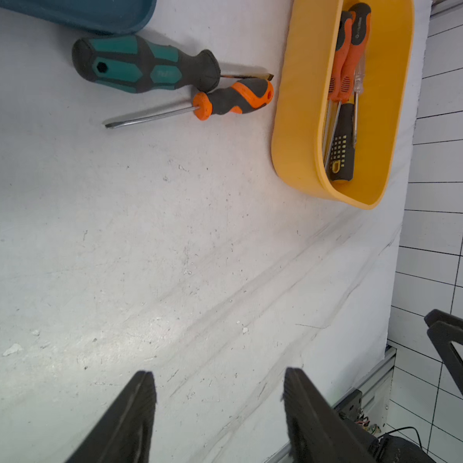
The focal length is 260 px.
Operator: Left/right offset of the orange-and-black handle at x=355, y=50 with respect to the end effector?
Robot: right 166 mm
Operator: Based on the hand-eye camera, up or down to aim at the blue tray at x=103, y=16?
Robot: up
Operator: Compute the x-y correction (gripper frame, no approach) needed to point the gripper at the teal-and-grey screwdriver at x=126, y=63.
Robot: left 50 mm / up 102 mm
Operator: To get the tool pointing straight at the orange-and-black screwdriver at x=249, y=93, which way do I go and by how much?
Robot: right 32 mm / up 87 mm
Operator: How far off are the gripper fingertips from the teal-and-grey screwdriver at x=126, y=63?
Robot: about 162 mm
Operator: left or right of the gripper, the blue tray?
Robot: left
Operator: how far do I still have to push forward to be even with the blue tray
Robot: about 142 mm
